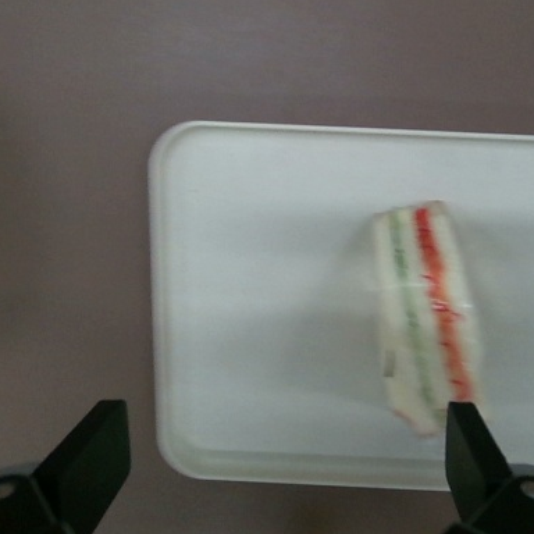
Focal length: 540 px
- Which vertical edge of the picture, left or right, is furthest from the sandwich?
- left
- Suppose someone pokes the sandwich so it slides left in the picture; does it go toward the centre or away from the centre of the frame?
- toward the centre
